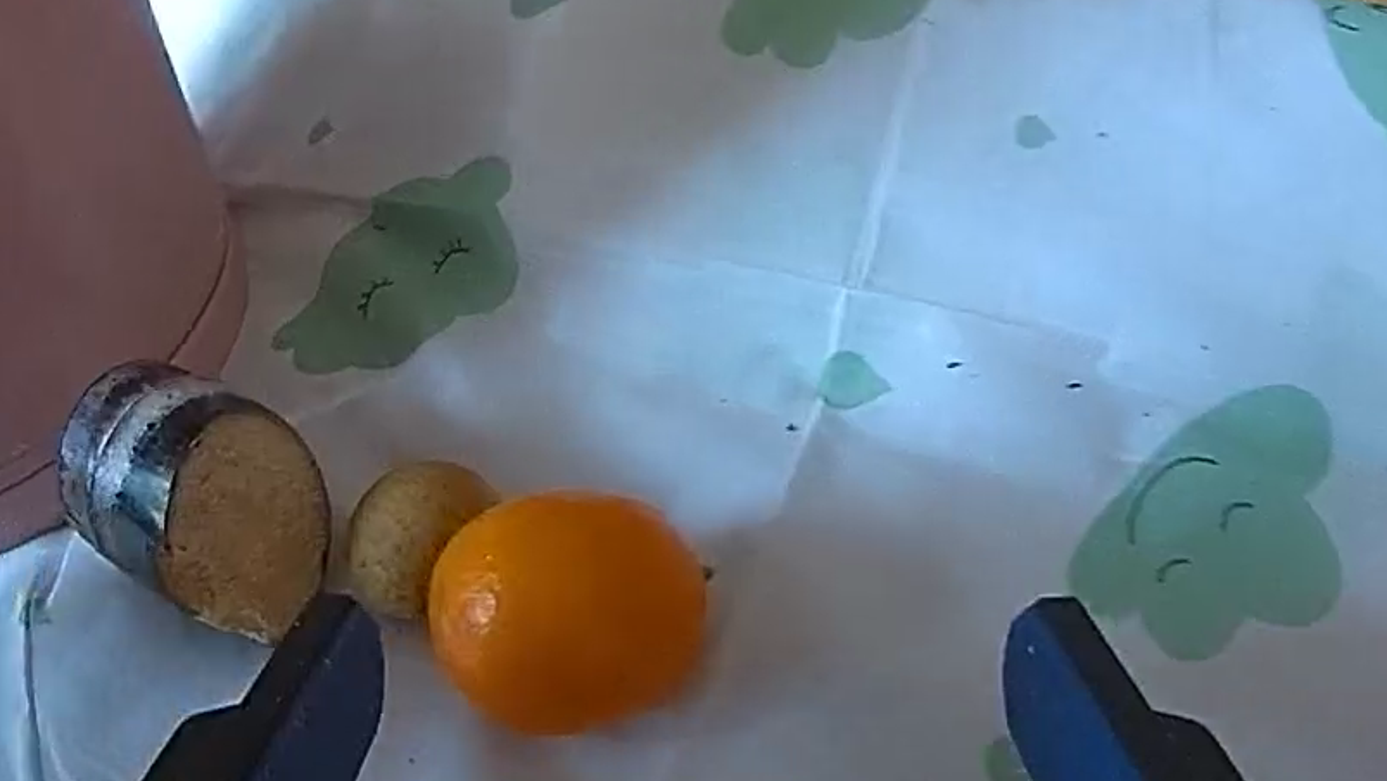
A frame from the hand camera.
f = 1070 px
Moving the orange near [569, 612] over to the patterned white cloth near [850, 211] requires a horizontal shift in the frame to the right.
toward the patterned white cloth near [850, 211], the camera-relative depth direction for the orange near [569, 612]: farther
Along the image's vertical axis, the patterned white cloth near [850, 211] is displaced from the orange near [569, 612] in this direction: up.
